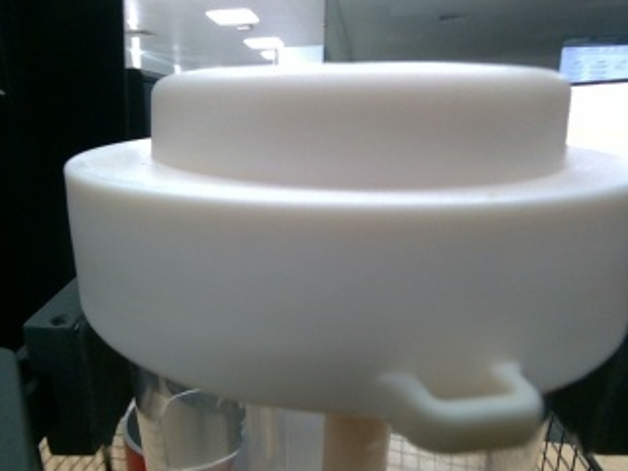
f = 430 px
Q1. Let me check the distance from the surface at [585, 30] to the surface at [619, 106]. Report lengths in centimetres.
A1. 329.4 cm.

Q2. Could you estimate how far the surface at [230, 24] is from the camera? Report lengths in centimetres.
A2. 362.4 cm.

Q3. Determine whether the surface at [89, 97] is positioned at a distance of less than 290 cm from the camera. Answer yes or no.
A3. Yes.

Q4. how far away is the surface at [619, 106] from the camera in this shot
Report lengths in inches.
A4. 65.9 in.

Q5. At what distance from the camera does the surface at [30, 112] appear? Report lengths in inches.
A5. 48.3 in.

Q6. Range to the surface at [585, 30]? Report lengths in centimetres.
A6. 422.8 cm.

